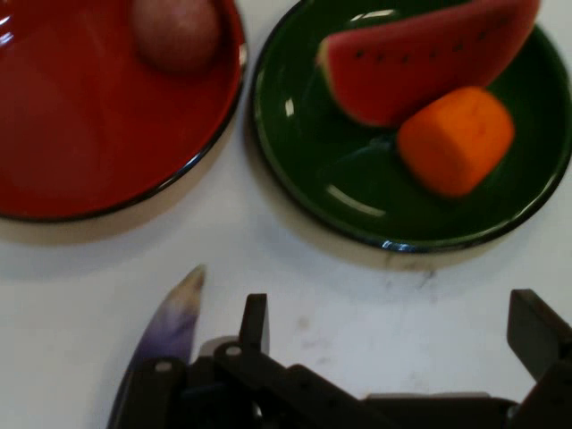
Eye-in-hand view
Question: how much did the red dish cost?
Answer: i can't tell what the red dish cost from a photo.

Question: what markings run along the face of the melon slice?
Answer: a row of small dark seed spots

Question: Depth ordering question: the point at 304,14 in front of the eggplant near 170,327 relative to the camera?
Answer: Nope

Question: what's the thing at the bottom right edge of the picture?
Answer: a black gripper finger

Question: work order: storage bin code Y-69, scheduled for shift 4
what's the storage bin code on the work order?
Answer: the storage bin code is Y-69.

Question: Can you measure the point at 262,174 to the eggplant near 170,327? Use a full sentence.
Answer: The distance separating the point at 262,174 and the eggplant near 170,327 is roughly 12.5 centimeters.

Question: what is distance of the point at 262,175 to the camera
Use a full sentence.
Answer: Seen from the camera, the point at 262,175 lies at a depth of 39.3 centimeters.

